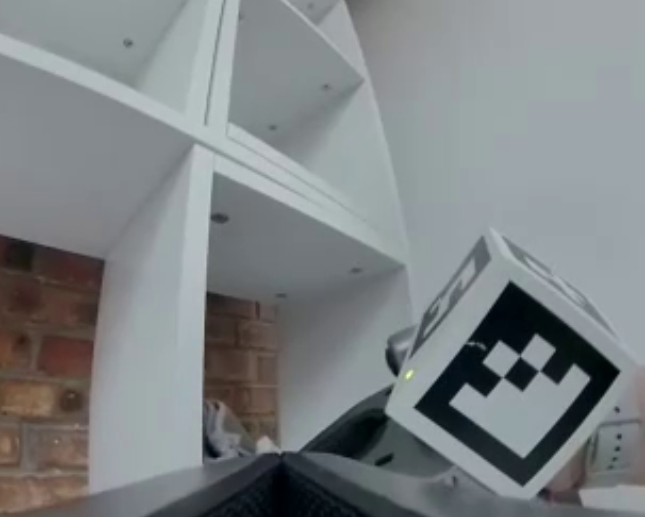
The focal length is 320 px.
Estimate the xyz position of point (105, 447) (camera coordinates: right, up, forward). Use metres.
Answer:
(-0.178, -0.155, 0.202)

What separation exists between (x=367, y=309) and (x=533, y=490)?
1.046 feet

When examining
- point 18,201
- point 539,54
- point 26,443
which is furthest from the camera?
point 539,54

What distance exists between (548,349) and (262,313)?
55.0cm

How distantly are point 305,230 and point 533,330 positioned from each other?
0.22 m

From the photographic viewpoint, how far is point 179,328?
0.486 feet

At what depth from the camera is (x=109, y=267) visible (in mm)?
298

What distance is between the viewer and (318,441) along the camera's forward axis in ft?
0.60

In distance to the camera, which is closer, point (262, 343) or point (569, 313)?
point (569, 313)

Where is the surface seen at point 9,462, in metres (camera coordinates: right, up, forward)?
(-0.350, -0.223, 0.218)

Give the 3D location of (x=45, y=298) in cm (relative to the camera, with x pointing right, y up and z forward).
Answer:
(-34.4, -4.2, 31.5)

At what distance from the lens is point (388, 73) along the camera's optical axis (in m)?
0.97

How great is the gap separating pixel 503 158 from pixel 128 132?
0.75 metres

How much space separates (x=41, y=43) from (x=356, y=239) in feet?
1.76

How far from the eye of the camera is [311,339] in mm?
443

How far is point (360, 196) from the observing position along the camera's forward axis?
1.532ft

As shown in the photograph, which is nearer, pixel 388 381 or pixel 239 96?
pixel 388 381

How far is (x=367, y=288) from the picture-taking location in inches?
16.03

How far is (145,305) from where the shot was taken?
0.618ft

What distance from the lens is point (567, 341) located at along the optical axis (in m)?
0.08

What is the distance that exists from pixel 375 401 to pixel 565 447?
12.0 centimetres

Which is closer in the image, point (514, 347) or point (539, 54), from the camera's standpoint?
point (514, 347)

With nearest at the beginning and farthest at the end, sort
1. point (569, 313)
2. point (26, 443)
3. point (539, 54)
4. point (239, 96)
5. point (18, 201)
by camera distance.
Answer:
point (569, 313)
point (18, 201)
point (26, 443)
point (239, 96)
point (539, 54)
